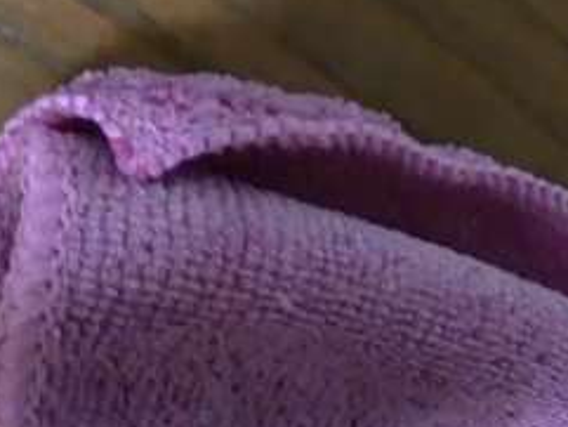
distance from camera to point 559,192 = 12cm
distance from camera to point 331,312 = 9cm
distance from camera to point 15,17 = 9cm
